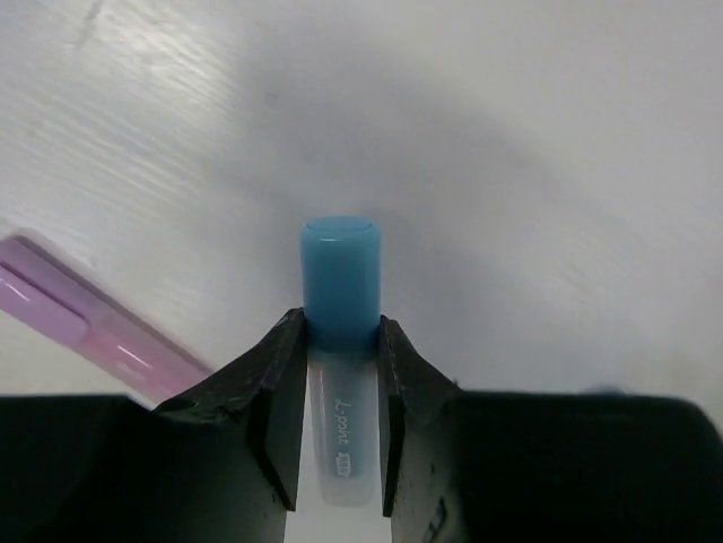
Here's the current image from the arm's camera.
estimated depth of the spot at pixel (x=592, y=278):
0.240 m
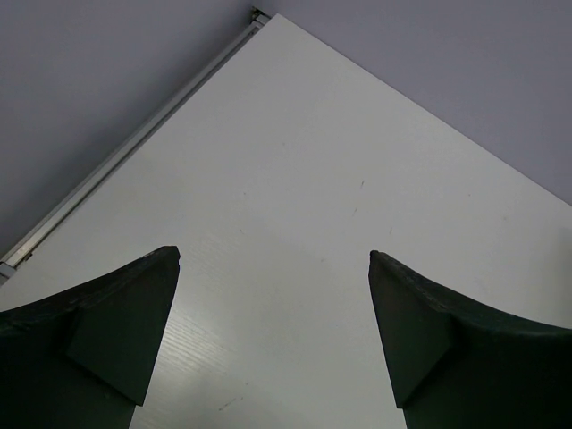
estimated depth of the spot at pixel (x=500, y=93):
0.624 m
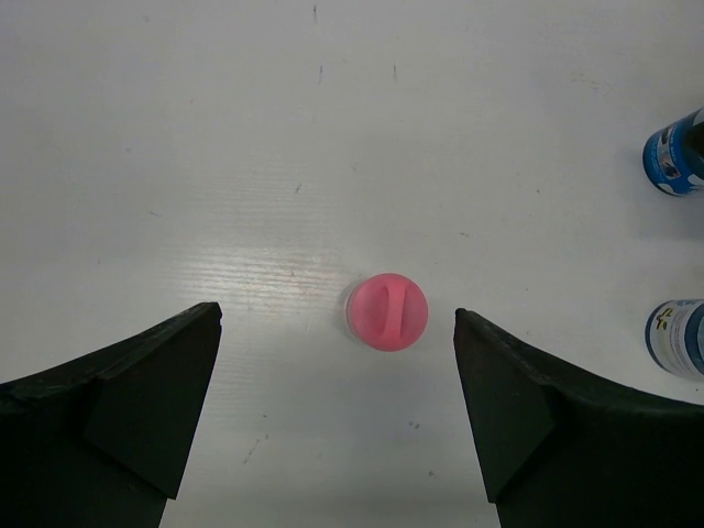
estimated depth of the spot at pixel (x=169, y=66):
0.355 m
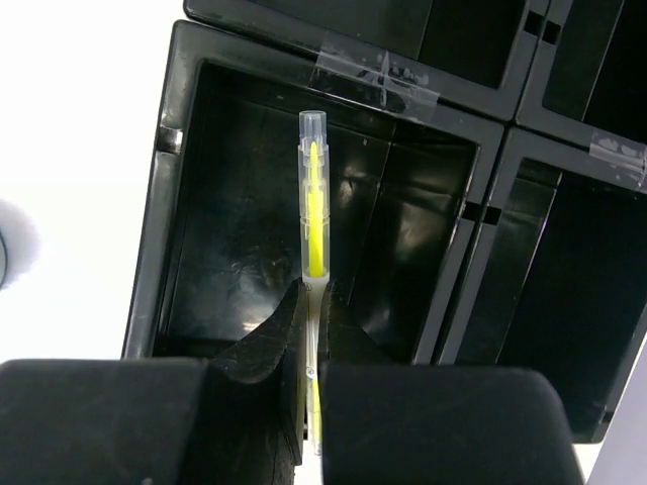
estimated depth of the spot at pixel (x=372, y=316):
0.211 m
